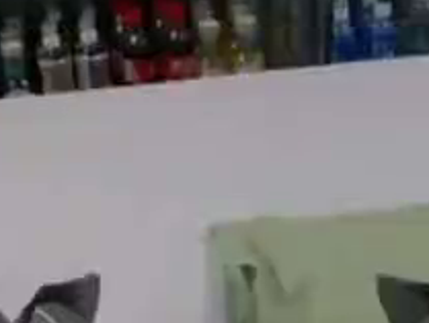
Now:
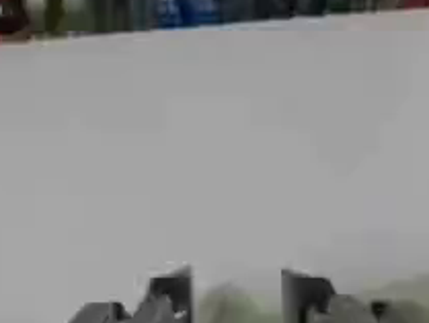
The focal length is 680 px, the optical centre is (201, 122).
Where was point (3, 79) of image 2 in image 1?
[207, 117]
